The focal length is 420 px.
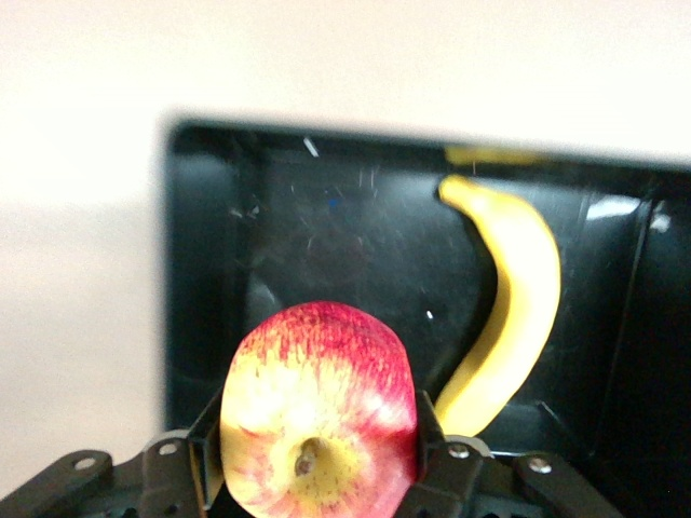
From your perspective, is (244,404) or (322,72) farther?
(322,72)

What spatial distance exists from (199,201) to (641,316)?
0.31 meters

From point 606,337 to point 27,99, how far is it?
0.45 meters

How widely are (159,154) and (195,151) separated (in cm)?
7.9

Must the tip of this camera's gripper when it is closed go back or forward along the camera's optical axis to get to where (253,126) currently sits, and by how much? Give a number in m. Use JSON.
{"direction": "forward", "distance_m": 0.047}

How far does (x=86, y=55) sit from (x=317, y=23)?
0.16 m

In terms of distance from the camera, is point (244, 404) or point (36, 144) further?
point (36, 144)

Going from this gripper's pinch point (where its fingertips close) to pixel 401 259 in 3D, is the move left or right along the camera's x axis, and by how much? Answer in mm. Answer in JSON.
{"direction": "right", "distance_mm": 48}

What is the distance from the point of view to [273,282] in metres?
0.31

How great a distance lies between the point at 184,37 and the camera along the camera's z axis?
276 mm

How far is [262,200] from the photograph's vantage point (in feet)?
0.97

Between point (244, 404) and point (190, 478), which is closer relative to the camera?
point (190, 478)

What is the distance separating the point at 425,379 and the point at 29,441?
317 millimetres

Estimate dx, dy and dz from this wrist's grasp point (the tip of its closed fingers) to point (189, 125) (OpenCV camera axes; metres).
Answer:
(-0.069, -0.131, 0.043)

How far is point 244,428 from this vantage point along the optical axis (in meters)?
0.12

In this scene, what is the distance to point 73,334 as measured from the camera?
314mm

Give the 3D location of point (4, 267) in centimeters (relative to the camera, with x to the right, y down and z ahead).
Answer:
(-25.2, 0.2, 30.4)

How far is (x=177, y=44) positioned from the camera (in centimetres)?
27.7

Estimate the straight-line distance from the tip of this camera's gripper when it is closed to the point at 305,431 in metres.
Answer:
0.04

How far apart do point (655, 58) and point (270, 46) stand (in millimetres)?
260

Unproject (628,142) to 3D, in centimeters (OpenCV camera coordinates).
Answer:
(19.6, -8.5, 29.1)

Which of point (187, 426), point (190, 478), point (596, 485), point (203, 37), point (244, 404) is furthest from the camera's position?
point (596, 485)

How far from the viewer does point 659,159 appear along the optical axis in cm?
29.3

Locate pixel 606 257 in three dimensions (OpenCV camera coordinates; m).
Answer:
(0.188, -0.005, 0.304)

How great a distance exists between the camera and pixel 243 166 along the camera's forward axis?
290 mm

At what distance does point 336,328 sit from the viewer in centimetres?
13.9

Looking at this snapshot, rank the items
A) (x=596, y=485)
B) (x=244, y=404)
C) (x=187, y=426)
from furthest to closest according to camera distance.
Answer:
(x=596, y=485)
(x=187, y=426)
(x=244, y=404)
